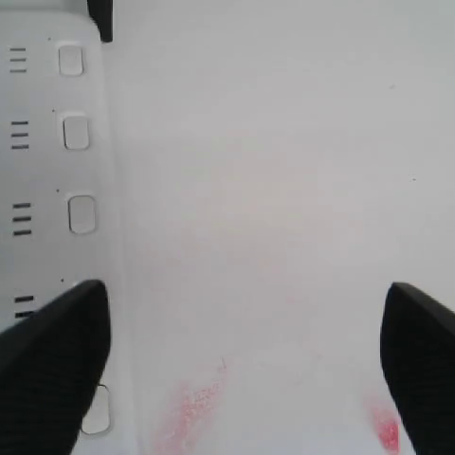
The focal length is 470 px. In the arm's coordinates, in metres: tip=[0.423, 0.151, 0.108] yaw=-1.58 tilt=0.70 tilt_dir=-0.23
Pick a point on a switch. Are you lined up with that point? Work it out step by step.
Switch: pixel (82, 206)
Spot straight below the gripper: (193, 352)
Error right in the image ≈ -0.058 m
Error up in the image ≈ 0.063 m
Image right, in the arm's axes = (cos(yaw), sin(yaw)) = (cos(-1.58), sin(-1.58)) = (-0.009, -1.000)
Image up, in the arm's axes = (-sin(yaw), cos(yaw)) = (1.000, -0.009)
Move = error right × image right + error up × image up = -0.058 × (-0.009, -1.000) + 0.063 × (1.000, -0.009) = (0.064, 0.057) m
Goal = tip + move = (0.423, 0.151) + (0.064, 0.057) = (0.487, 0.208) m
Distance to move = √(0.064² + 0.057²) = 0.086 m
Lined up (within 0.02 m)? 0.086 ≥ 0.02, so no
